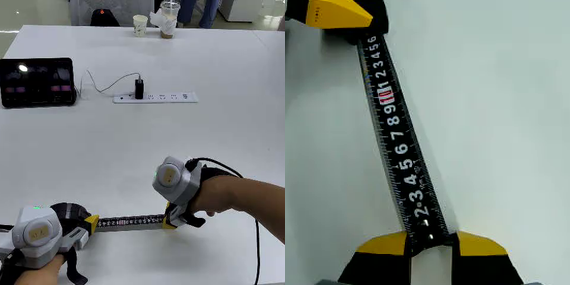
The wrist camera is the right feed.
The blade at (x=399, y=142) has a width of 0.022 metres.
